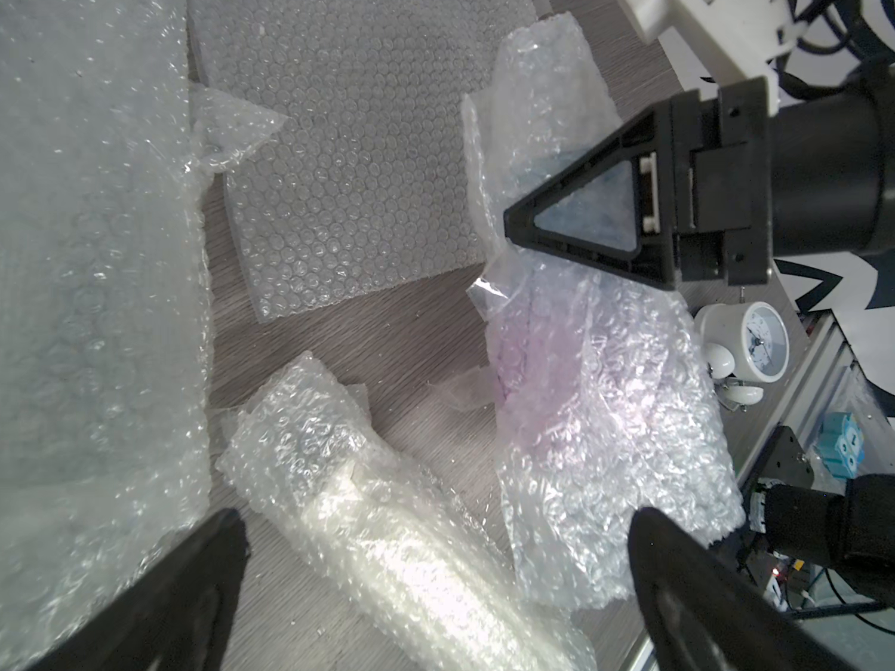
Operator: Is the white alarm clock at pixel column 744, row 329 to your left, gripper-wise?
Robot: No
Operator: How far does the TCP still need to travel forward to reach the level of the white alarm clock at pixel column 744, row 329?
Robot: 26.8cm
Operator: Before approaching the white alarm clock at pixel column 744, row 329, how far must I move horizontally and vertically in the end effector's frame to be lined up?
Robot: Right: 29.7cm; down: 10.2cm
